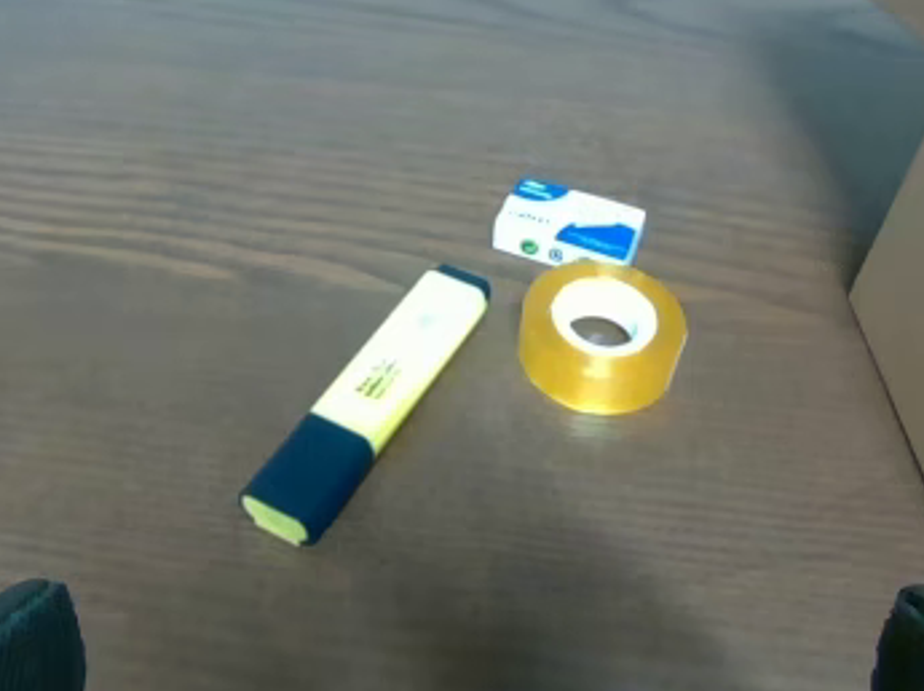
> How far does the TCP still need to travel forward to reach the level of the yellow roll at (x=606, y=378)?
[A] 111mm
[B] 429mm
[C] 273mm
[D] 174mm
[D] 174mm
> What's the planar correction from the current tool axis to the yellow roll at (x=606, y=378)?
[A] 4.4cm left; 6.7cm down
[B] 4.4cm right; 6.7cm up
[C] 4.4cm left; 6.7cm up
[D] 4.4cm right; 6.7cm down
[D] 4.4cm right; 6.7cm down
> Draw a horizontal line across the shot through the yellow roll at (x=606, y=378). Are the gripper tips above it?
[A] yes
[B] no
[B] no
